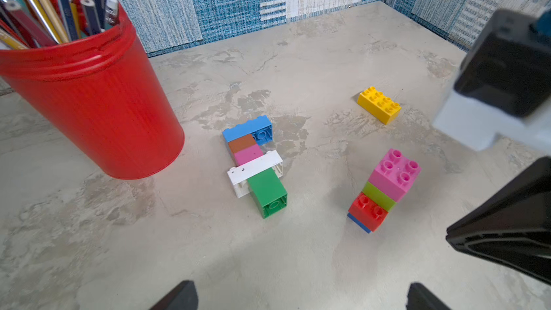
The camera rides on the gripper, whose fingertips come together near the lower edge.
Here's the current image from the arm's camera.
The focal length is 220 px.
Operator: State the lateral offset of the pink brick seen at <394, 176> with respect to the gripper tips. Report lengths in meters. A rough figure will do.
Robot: 0.08 meters to the right
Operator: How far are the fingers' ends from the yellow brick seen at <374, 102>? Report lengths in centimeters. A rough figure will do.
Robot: about 33 centimeters
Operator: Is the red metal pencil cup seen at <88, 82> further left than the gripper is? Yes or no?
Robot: yes
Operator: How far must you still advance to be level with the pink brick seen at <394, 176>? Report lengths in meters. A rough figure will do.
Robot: about 0.12 meters
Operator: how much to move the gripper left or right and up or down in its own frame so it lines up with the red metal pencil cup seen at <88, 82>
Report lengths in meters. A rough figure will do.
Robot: 0.18 meters to the left, then 0.07 meters up
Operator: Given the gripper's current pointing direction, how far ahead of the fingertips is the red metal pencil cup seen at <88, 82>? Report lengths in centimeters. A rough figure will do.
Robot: about 13 centimeters
